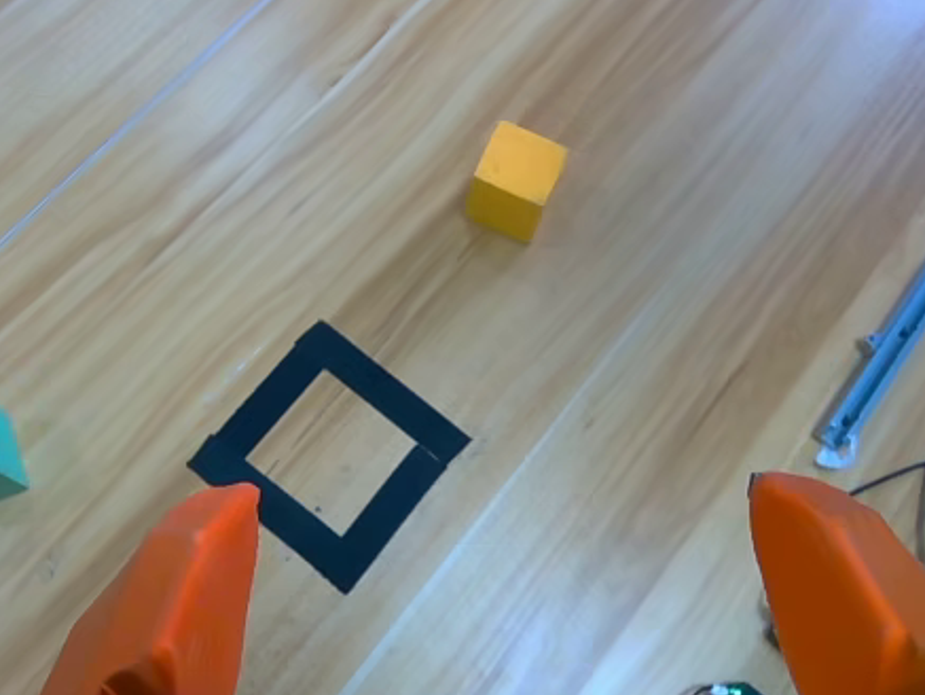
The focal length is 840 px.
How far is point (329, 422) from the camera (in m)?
0.426
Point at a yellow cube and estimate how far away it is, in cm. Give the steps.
Position in the image: (521, 164)
Edges: (494, 227), (534, 134)
Span in the image = sqrt((534 - 494)^2 + (227 - 134)^2) = 101 px
Physical span: about 5.2 cm
Distance from the camera = focal length * physical span / span in the image = 840 * 5.2 / 101 = 43.2 cm
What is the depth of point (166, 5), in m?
0.475
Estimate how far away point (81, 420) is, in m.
0.414
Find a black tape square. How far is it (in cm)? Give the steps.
Position in the image: (341, 556)
Edges: (254, 392), (407, 516)
Span in the image = sqrt((407 - 254)^2 + (516 - 392)^2) = 197 px
Physical span: about 10.1 cm
Distance from the camera = focal length * physical span / span in the image = 840 * 10.1 / 197 = 43.1 cm
